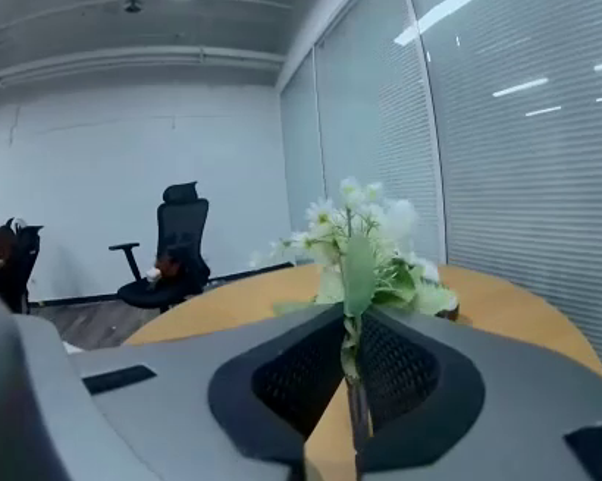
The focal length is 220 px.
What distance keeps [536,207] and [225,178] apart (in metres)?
2.792

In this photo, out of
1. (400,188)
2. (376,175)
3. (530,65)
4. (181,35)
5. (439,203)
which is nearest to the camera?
(530,65)

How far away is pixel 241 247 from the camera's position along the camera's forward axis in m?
2.783

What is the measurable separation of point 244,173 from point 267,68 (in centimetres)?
137.2

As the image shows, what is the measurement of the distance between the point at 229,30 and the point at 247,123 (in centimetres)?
126.4

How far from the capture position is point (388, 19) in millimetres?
724

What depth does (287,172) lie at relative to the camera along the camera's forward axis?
8.537 ft

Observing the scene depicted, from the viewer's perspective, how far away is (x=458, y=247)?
28.94 inches

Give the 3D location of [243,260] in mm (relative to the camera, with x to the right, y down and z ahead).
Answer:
(-713, 249, 2814)

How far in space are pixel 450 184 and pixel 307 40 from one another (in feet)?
6.174

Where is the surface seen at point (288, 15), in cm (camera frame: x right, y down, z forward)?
(-30.4, -252.9, 179.2)

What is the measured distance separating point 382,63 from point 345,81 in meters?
0.370

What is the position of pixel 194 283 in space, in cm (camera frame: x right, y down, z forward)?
(-75.8, 31.9, 159.5)

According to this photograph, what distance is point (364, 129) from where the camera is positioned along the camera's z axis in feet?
3.661

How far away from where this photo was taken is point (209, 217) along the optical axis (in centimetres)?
265.2

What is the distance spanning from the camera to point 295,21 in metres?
1.658

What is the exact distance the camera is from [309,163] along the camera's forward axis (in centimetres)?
193.9

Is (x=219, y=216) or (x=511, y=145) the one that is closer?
(x=511, y=145)

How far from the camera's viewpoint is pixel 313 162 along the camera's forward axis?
185.7 cm

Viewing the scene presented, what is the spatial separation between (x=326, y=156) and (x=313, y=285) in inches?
46.14

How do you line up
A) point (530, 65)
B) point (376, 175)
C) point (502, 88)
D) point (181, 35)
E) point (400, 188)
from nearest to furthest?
point (530, 65) < point (502, 88) < point (400, 188) < point (376, 175) < point (181, 35)

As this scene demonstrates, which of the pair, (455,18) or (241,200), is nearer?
(455,18)

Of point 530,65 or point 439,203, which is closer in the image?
point 530,65
